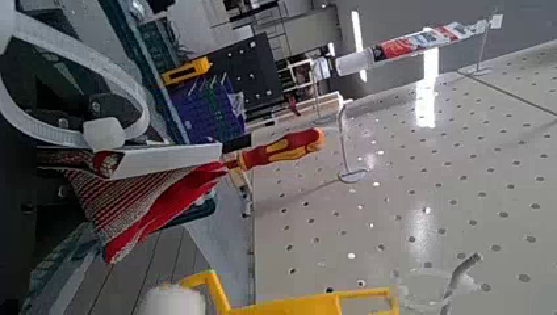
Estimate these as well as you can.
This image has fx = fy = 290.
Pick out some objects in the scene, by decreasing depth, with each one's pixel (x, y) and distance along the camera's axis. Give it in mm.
1. black pegboard panel: [250, 64]; 3143 mm
2. blue plastic basket: [204, 106]; 2506 mm
3. silicone sealant tube: [373, 57]; 446 mm
4. metal wire stand: [348, 176]; 361 mm

